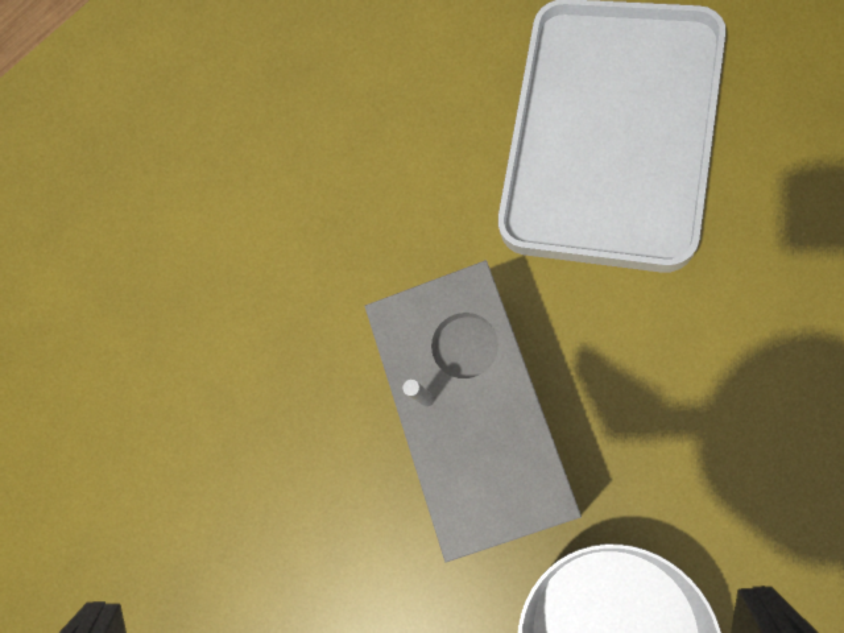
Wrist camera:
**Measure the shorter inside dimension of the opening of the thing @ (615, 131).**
About 9.5cm.

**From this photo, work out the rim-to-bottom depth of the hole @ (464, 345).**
About 0.9cm.

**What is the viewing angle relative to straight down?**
About 18°.

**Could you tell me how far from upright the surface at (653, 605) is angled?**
About 90°.

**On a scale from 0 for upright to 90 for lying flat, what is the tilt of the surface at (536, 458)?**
About 90°.

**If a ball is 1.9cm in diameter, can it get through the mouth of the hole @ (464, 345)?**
Yes.

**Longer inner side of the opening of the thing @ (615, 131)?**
About 13.9cm.

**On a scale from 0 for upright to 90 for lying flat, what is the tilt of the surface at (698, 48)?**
About 90°.

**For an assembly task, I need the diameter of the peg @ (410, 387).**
About 0.7cm.

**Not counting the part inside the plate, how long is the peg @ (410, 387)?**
About 3.5cm.

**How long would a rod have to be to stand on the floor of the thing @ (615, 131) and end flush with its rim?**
About 1.0cm.

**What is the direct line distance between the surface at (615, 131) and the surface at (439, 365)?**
About 16.5cm.

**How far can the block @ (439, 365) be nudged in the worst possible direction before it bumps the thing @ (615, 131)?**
About 2.4cm.

